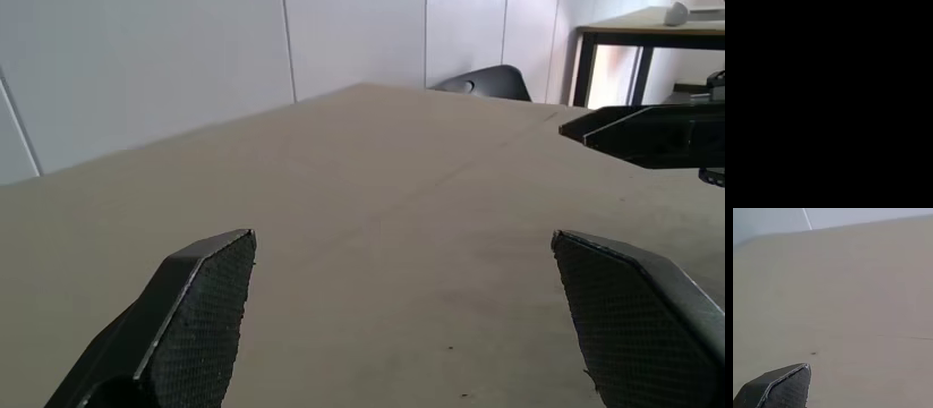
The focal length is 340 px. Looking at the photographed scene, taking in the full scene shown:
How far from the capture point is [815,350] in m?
0.358

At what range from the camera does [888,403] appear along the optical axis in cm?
23.9

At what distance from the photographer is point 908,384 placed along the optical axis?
0.251 m

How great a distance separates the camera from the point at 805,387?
0.100m

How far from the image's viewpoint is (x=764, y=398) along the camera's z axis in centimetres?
7.4

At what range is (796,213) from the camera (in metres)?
0.887

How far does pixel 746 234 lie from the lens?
3.237 ft

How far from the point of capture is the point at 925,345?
293 millimetres

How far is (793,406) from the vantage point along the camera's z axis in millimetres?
88
